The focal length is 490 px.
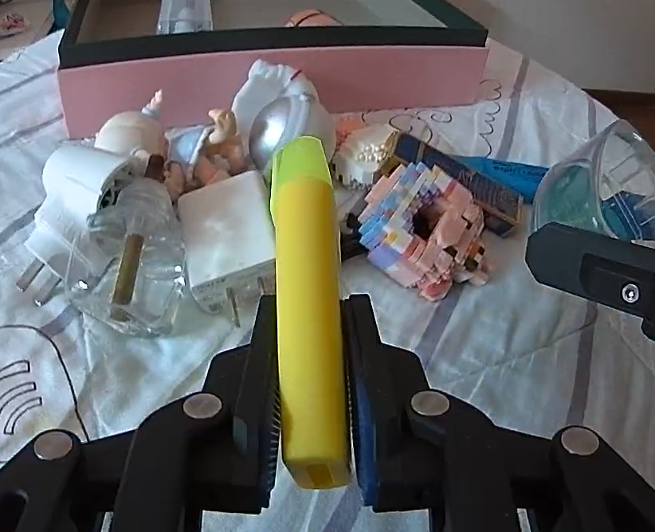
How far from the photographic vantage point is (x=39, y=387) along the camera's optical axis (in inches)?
5.97

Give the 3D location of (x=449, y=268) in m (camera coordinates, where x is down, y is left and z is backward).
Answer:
(0.002, -0.051, -0.202)

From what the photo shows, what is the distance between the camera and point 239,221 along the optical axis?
191mm

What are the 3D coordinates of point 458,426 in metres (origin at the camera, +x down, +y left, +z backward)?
(0.027, -0.021, -0.075)

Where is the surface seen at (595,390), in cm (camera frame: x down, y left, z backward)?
(5.6, -11.1, -17.9)

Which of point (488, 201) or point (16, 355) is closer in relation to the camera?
point (16, 355)

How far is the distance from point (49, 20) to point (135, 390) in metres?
1.258

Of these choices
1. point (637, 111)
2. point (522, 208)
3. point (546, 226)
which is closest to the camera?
point (546, 226)

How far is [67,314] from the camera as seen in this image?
176mm

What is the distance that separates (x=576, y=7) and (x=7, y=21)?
2.055 meters

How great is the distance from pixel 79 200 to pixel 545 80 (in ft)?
1.284

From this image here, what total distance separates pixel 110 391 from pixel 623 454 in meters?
0.193

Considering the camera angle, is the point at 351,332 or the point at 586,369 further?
the point at 586,369

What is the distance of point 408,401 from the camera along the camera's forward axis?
0.082m

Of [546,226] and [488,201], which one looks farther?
[488,201]

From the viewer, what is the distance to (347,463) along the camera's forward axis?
0.087m

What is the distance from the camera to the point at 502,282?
8.66 inches

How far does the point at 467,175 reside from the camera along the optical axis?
9.35 inches

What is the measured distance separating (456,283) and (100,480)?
17.8cm

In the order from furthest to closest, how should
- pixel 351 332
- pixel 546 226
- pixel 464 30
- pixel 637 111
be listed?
pixel 637 111 → pixel 464 30 → pixel 546 226 → pixel 351 332

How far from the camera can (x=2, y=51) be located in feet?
2.913

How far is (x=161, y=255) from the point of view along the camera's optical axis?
18.2 centimetres

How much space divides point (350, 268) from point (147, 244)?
0.088 m
